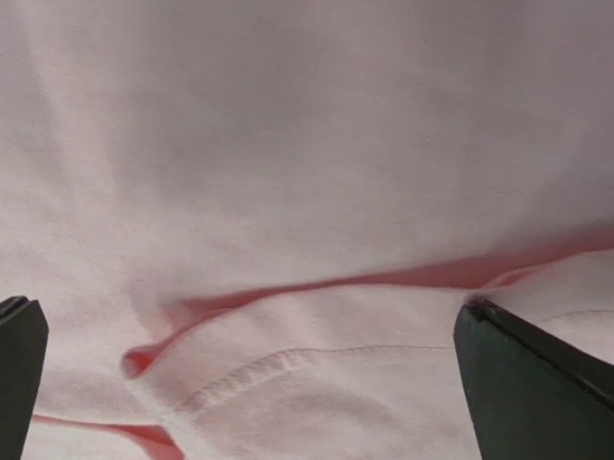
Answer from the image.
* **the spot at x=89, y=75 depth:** 6 inches
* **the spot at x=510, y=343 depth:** 5 inches
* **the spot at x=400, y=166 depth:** 6 inches
